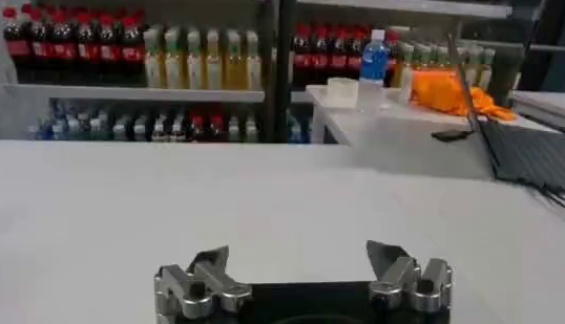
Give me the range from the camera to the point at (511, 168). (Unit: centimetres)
60.8

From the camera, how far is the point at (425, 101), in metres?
0.995

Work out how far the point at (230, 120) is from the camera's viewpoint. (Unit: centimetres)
146.2

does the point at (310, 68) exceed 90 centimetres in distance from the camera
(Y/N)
Y

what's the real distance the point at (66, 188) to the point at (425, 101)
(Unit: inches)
35.5

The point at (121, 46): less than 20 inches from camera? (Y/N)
N

